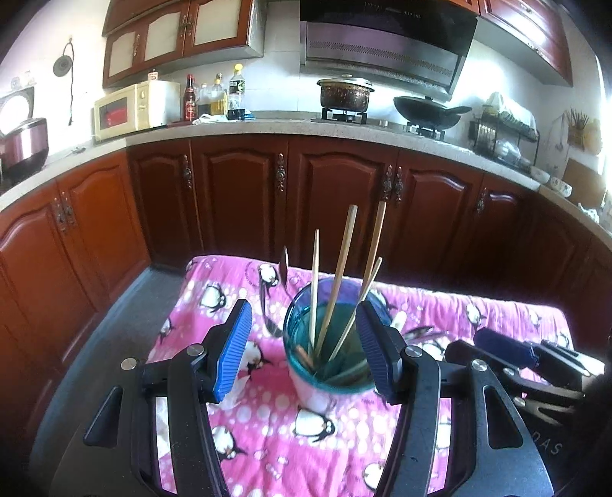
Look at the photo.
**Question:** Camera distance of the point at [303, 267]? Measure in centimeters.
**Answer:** Around 105.1 cm

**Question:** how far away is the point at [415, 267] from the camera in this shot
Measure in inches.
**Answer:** Around 38.6 in

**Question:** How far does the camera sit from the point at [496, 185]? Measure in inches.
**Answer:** Around 28.3 in

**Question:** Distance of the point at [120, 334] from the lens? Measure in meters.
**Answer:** Around 0.786 m

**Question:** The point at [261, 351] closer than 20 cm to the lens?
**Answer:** No

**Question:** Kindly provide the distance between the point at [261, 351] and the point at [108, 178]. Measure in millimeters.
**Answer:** Around 1006 mm

